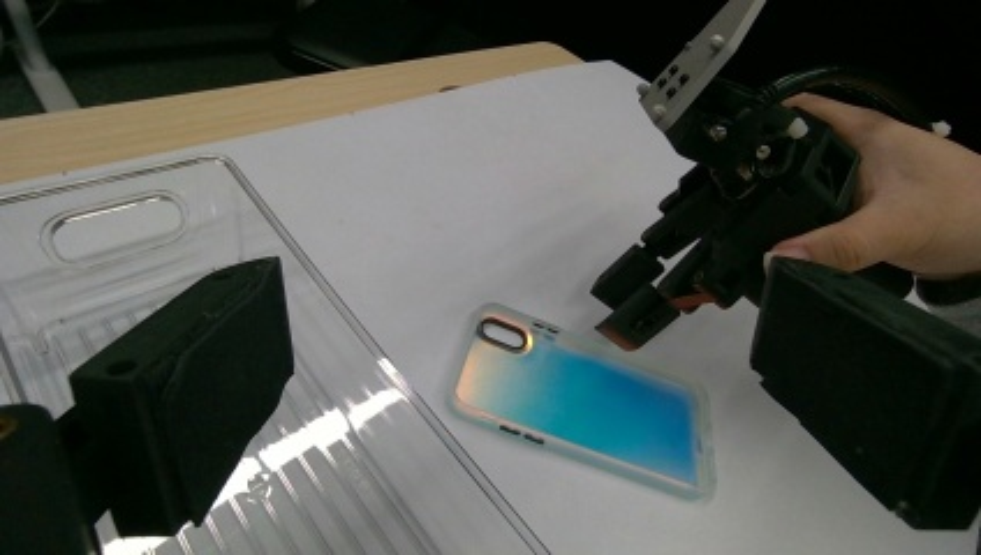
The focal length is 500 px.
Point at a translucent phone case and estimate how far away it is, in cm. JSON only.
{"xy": [556, 389], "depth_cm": 27.8}
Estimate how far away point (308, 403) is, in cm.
23.5
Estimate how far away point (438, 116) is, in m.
0.45
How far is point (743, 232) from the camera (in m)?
0.22
